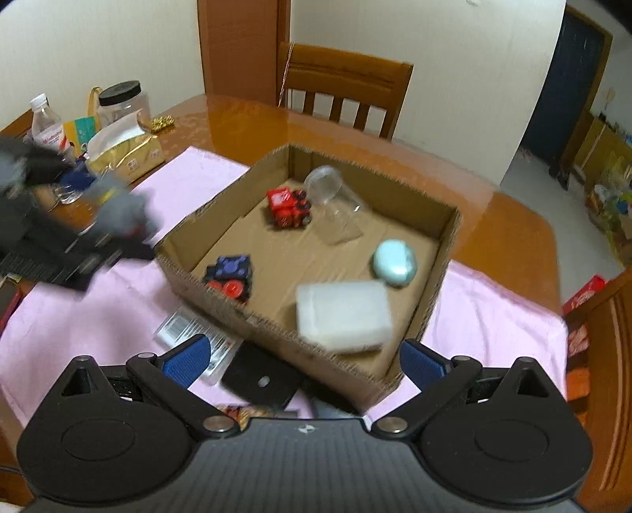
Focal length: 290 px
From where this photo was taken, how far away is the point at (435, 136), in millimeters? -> about 1746 millimeters
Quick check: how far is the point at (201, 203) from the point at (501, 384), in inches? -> about 16 inches
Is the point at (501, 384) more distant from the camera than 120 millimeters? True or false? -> false
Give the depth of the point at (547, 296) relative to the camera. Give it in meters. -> about 0.34 meters
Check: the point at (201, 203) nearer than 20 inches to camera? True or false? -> true
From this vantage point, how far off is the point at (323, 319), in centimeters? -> about 24 centimeters
